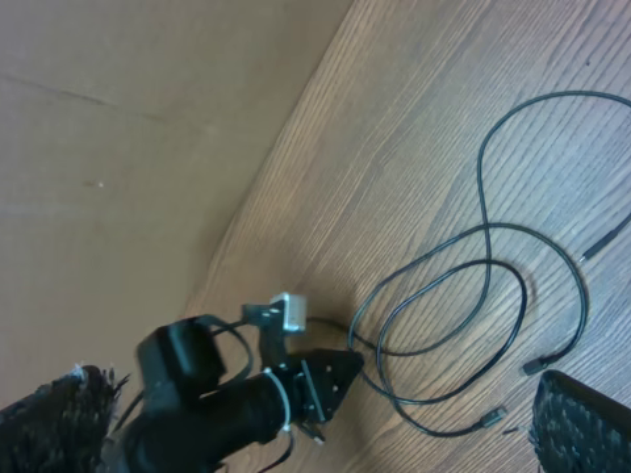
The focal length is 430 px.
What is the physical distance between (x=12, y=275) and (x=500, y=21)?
0.617 m

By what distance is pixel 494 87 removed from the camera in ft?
1.478

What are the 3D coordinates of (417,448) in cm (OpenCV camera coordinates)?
(12.2, 25.4, 50.6)

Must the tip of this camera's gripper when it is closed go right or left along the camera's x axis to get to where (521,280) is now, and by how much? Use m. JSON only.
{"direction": "right", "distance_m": 0.212}

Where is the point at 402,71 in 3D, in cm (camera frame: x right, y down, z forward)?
(10.7, -20.1, 51.4)

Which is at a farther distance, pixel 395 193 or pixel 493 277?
pixel 395 193

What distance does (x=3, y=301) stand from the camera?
51.7 cm

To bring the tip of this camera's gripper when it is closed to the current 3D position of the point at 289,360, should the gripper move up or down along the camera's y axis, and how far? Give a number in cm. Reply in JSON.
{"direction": "down", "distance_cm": 9.0}

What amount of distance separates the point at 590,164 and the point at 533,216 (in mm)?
70

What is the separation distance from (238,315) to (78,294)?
0.227 metres

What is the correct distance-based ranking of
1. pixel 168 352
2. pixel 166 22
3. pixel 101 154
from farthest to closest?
pixel 101 154 → pixel 166 22 → pixel 168 352

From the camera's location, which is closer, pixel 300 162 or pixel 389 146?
pixel 389 146

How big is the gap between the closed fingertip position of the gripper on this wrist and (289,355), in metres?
0.350

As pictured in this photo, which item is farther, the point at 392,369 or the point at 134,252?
the point at 134,252

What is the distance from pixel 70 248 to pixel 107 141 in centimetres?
15.2

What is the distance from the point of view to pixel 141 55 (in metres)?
0.433

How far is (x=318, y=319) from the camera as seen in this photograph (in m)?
0.590

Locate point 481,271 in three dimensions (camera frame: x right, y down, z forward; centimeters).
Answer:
(18.2, 3.8, 46.1)

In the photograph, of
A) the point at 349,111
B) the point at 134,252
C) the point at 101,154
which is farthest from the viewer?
the point at 134,252

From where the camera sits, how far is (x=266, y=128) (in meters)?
0.608

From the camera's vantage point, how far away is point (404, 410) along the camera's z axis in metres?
0.516

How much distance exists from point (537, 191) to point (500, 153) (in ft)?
0.184

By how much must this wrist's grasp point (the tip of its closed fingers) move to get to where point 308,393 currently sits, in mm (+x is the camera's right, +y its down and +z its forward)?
(-9, 115, 312)

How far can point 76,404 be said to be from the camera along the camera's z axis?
0.083 m

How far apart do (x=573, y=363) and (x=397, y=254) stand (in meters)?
0.215

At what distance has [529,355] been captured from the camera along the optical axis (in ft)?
1.419

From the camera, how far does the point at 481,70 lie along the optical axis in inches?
18.06
